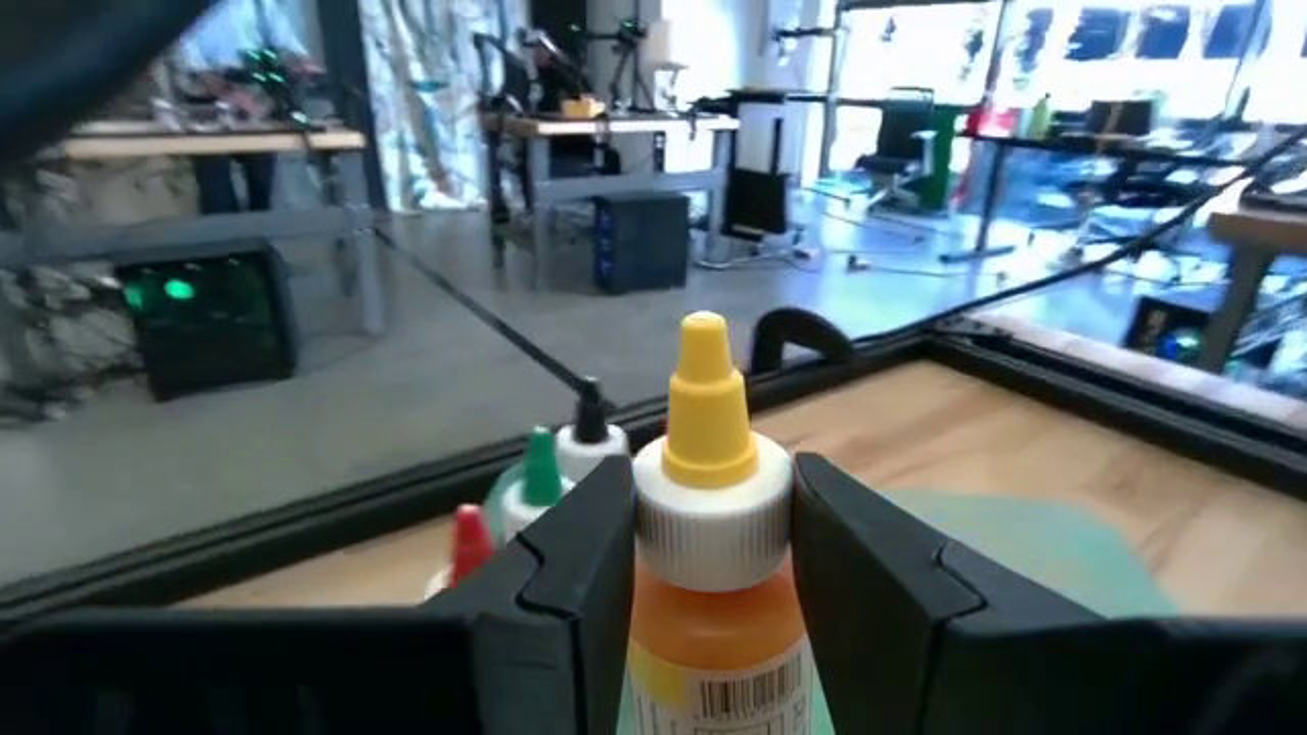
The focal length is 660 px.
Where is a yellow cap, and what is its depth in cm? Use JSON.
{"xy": [709, 452], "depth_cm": 9.8}
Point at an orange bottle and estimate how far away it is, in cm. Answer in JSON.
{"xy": [719, 656], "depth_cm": 10.2}
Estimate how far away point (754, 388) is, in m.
0.499
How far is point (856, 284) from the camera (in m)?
3.579
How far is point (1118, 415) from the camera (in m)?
0.488
